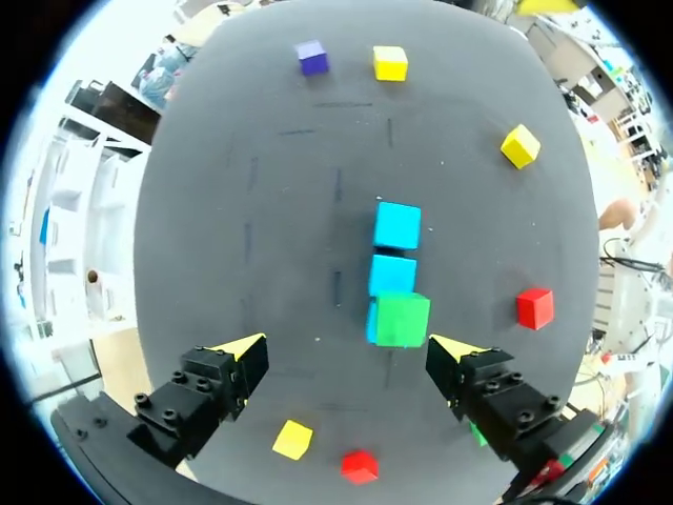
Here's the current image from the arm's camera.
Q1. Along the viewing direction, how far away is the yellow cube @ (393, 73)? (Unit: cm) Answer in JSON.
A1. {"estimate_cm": 17.0}

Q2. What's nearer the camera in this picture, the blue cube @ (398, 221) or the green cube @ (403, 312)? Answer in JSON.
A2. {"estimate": "green cube"}

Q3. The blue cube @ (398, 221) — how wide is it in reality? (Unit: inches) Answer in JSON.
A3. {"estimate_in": 1.3}

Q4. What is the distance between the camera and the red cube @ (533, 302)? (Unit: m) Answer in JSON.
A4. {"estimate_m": 0.144}

